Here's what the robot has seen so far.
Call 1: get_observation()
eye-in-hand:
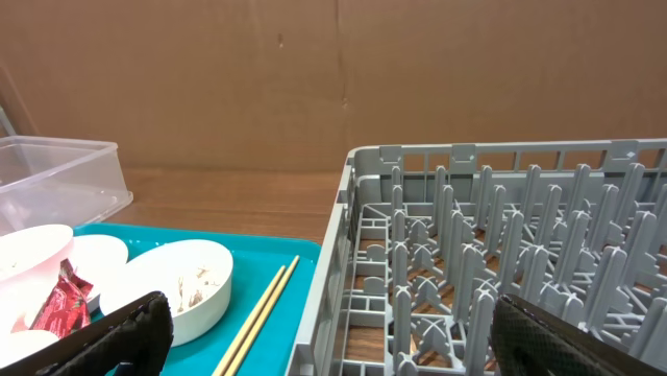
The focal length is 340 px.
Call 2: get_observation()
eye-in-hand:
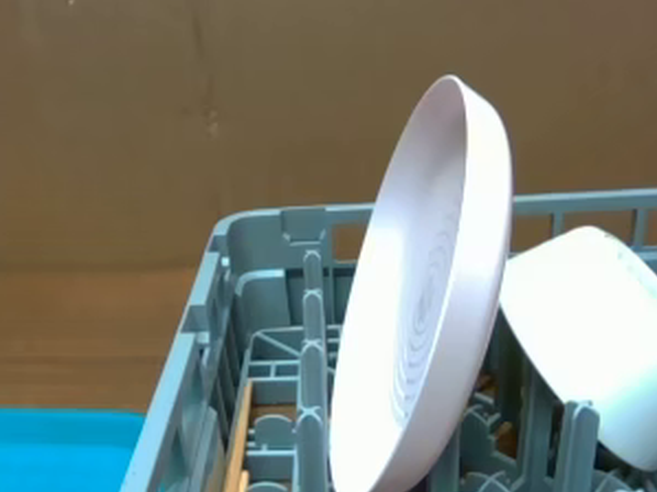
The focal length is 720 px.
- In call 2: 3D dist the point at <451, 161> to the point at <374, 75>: 10 inches
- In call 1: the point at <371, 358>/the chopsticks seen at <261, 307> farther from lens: the chopsticks seen at <261, 307>
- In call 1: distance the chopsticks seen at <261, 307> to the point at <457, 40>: 18 inches
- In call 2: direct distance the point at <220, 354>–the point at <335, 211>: 5 inches
